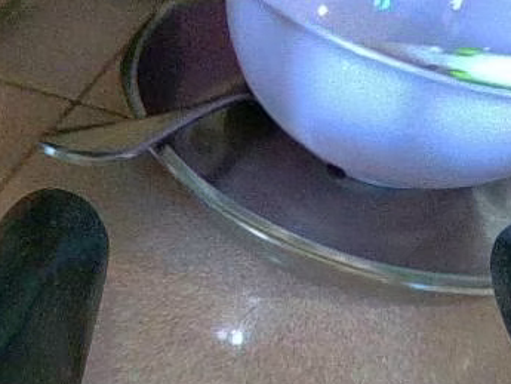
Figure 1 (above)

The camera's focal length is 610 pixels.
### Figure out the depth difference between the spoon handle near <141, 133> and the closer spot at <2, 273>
92 millimetres

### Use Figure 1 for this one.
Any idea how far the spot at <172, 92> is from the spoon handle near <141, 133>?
59 millimetres

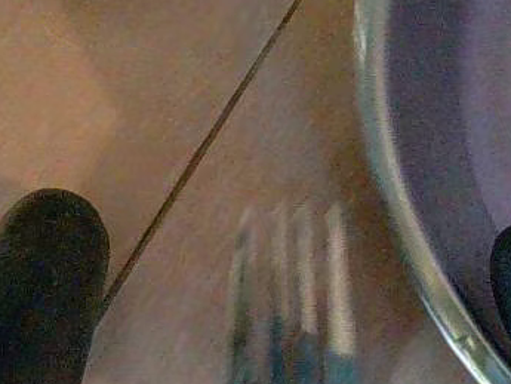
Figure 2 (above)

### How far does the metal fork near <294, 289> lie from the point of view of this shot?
115 millimetres

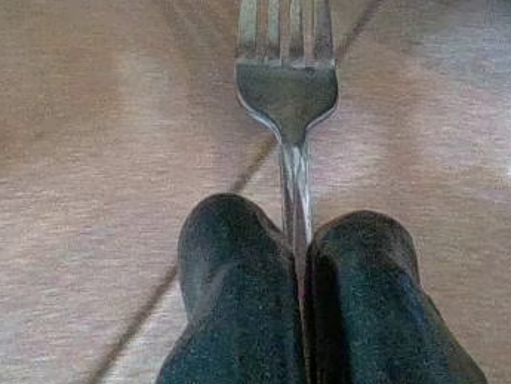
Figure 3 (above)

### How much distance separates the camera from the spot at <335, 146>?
141 millimetres

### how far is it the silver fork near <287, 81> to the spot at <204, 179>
31 millimetres

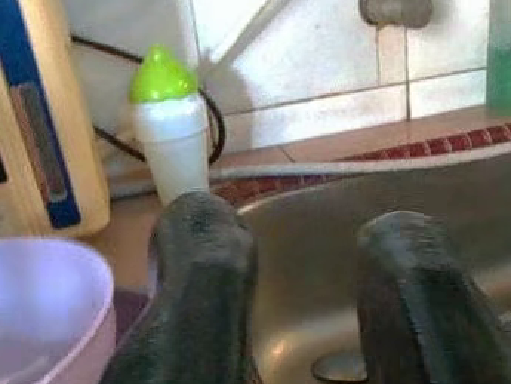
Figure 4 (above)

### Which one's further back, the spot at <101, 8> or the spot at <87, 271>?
the spot at <101, 8>

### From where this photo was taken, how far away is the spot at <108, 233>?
413 millimetres

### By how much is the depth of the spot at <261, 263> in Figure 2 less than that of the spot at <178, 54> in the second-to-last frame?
45 millimetres

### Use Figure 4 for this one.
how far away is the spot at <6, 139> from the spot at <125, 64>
179 millimetres

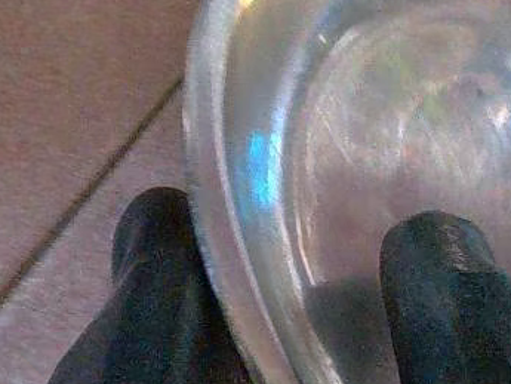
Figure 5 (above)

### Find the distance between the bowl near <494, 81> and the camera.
148 millimetres

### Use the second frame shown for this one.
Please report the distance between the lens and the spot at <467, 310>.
91 millimetres

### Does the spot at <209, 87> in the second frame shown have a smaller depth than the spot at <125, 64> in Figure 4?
yes

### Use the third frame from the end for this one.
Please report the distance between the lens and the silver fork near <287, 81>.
142 millimetres

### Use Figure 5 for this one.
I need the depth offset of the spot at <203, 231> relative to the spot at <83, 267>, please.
-26 millimetres

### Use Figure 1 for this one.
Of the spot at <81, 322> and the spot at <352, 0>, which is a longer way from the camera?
the spot at <352, 0>

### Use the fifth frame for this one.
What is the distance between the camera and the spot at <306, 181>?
118 millimetres

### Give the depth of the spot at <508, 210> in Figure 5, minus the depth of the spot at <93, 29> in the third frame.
-40 millimetres

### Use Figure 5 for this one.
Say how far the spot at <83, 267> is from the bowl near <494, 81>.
108 millimetres

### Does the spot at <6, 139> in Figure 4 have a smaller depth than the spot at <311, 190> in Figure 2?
no

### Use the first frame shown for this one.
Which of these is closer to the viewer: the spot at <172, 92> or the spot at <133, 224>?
the spot at <133, 224>

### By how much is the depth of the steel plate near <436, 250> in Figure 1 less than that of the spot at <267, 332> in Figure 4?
268 millimetres

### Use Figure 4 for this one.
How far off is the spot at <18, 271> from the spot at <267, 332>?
240 millimetres

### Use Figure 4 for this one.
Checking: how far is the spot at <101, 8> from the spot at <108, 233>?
188 millimetres

